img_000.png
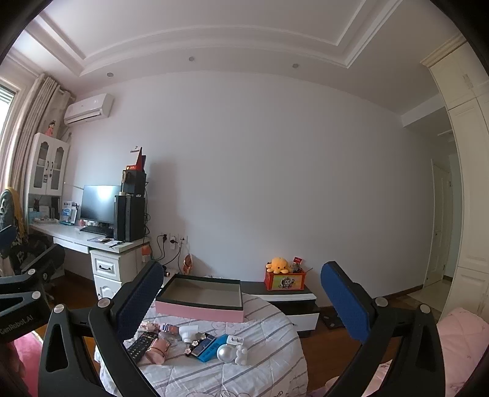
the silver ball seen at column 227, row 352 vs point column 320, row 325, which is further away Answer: Point column 320, row 325 lies farther out.
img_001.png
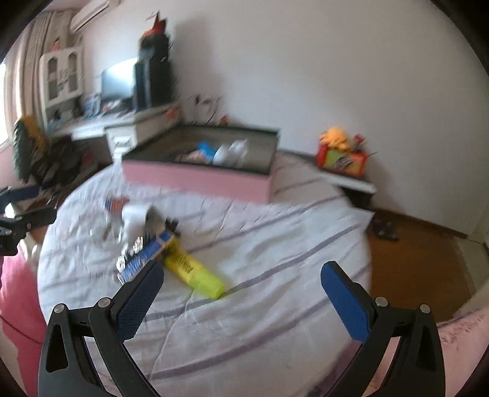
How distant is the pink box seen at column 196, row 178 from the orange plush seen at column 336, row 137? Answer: I'd say 1.04 m.
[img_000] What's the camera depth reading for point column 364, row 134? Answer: It's 1.71 m away.
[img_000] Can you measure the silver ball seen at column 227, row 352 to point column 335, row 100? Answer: About 2.36 m.
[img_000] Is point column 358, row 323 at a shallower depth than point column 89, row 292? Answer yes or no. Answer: yes
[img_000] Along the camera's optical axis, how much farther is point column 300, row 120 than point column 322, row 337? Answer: Around 0.45 m, I think.
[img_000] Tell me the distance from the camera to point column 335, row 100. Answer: It's 1.70 m away.
